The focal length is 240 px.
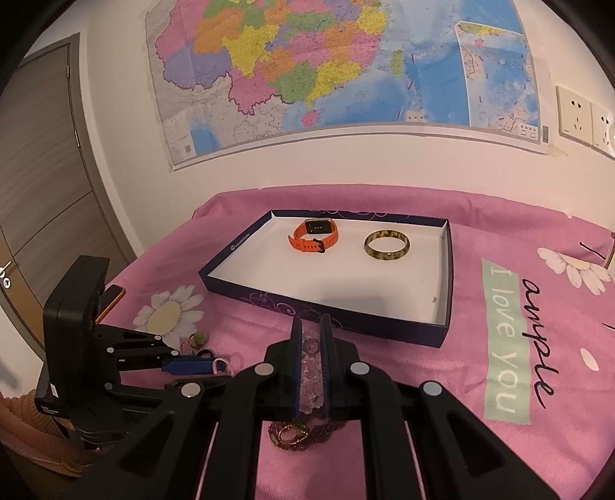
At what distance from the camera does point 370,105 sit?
31.2cm

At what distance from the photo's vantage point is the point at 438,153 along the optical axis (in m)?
0.309

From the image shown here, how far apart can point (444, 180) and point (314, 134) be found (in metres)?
0.246

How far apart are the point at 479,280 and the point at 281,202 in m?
0.397

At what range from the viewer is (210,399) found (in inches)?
2.57

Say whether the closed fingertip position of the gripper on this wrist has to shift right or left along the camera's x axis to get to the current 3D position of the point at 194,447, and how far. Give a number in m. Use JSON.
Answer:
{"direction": "left", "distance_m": 0.033}

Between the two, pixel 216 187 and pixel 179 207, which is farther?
pixel 179 207

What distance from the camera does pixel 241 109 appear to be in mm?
408

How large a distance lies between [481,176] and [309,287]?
33.1 centimetres

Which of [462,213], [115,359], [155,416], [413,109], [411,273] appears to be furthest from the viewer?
[462,213]

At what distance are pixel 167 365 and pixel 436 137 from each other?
457mm

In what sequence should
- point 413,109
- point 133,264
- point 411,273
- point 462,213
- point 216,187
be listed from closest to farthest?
point 411,273 < point 413,109 < point 462,213 < point 133,264 < point 216,187

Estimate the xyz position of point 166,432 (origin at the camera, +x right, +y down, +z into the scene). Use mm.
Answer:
(-41, 48, 46)

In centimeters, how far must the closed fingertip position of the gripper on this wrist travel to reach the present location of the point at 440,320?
13.7

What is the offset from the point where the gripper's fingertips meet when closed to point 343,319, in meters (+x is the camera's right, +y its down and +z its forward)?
(0.030, 0.012, 0.078)

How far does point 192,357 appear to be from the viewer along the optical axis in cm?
18.5

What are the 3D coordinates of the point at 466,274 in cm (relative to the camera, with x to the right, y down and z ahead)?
(18.7, 0.9, 23.5)

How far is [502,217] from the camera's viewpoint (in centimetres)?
28.5

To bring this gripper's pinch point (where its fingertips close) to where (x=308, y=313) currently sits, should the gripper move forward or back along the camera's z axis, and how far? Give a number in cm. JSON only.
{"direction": "forward", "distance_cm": 9.7}

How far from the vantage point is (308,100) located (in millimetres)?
347

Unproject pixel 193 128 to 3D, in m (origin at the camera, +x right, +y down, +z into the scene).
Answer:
(-0.304, -0.363, 0.492)

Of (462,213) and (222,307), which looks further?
(462,213)

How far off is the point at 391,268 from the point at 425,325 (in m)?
0.115

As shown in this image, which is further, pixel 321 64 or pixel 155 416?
pixel 321 64

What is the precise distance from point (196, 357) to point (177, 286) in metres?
0.186

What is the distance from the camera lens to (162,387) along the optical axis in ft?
0.619

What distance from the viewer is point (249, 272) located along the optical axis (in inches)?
12.77
